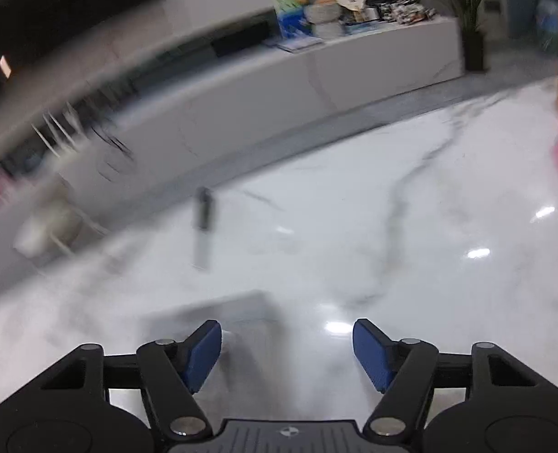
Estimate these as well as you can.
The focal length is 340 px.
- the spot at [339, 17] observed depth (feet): 4
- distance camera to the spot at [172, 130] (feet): 4
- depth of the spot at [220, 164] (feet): 4
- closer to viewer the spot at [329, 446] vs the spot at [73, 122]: spot at [329, 446]
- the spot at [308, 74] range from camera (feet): 4
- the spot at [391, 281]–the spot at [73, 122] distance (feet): 5
